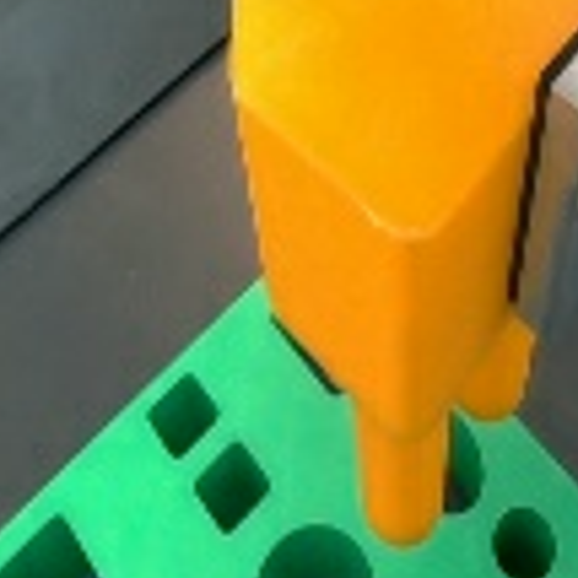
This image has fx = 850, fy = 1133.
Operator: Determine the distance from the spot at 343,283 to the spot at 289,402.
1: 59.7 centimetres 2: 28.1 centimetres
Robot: 2
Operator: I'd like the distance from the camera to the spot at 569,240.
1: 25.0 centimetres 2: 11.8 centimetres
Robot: 2
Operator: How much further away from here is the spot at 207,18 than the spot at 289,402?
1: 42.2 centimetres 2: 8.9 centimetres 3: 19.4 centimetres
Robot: 3
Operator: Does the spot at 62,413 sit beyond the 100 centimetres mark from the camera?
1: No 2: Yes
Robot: 1
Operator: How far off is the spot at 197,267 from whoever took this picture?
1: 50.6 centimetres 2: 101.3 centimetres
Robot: 1
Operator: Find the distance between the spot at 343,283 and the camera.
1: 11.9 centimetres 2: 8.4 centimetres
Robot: 1
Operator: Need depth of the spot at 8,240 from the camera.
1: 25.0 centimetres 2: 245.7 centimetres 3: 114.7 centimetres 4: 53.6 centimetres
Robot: 4
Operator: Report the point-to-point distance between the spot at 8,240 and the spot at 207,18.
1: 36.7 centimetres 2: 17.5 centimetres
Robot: 2
